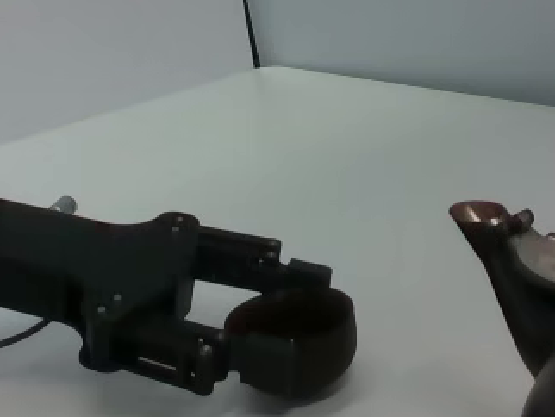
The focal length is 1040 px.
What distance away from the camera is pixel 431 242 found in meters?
0.537

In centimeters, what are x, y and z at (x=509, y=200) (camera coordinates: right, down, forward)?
(12.6, -0.5, 57.6)

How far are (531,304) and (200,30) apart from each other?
71.0 cm

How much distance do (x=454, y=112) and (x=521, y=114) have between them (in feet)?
0.159

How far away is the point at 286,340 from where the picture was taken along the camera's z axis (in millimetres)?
405

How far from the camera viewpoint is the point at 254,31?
0.992 meters

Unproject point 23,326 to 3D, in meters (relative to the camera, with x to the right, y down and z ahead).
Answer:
(-0.125, 0.058, 0.516)

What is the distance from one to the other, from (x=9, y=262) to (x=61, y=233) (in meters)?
0.024

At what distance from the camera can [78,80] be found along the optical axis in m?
0.898

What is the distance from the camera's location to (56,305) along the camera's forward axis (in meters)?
0.409

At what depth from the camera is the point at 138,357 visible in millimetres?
396

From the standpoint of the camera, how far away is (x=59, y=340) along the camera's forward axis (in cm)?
49.5

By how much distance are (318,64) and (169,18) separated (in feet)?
0.464

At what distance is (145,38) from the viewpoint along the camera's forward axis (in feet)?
3.040

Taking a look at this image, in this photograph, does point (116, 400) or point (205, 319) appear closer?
point (116, 400)

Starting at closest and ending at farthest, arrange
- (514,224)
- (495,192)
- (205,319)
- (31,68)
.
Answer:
1. (514,224)
2. (205,319)
3. (495,192)
4. (31,68)

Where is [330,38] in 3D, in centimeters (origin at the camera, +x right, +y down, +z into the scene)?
(4.6, -14.8, 90.4)

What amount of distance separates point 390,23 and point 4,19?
0.317 metres

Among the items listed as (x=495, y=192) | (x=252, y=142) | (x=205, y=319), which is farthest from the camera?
(x=252, y=142)

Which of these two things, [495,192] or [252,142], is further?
[252,142]

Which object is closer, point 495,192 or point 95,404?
point 95,404

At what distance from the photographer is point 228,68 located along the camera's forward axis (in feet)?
3.227

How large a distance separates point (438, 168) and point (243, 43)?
0.388m
